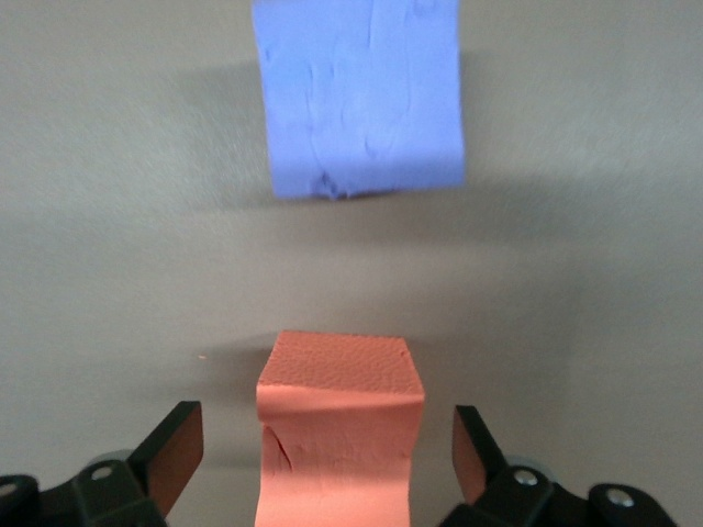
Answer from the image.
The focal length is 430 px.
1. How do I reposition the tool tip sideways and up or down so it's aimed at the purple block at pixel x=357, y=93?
0.011 m right and 0.118 m up
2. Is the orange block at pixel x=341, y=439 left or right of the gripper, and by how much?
0.005 m right
